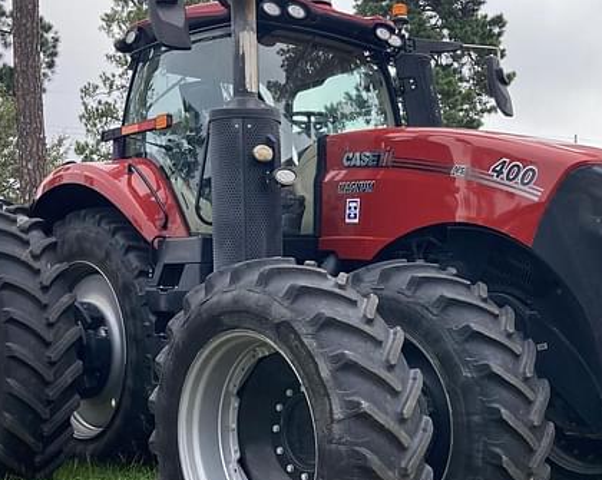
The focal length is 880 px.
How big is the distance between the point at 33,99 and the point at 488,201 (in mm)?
7909

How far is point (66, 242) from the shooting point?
16.5 feet

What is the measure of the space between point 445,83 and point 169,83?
18350 millimetres

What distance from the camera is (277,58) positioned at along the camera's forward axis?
15.0ft

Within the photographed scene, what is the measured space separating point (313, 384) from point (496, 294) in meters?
1.29

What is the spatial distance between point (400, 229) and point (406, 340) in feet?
2.28

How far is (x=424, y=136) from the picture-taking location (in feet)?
12.7

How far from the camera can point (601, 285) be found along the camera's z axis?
333 centimetres

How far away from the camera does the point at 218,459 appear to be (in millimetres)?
3292

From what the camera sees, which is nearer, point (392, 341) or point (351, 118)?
point (392, 341)

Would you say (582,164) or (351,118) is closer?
(582,164)

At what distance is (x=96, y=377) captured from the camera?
4.68 m

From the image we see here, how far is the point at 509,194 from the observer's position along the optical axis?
353 centimetres

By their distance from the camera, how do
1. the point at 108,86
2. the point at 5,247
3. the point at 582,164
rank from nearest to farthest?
the point at 582,164, the point at 5,247, the point at 108,86

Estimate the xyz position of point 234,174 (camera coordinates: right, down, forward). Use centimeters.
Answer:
(-27, -27, 368)

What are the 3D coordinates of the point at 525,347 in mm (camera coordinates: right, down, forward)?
(831, 398, 3224)

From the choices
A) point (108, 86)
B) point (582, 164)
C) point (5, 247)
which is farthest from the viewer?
point (108, 86)

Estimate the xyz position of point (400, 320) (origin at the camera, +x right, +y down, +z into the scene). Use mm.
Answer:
(379, 305, 3339)

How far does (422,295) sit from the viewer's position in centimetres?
333

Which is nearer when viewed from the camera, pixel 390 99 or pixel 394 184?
pixel 394 184

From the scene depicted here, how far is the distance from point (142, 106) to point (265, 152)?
1665mm

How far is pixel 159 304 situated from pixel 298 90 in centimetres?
130

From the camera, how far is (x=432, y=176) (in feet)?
12.4
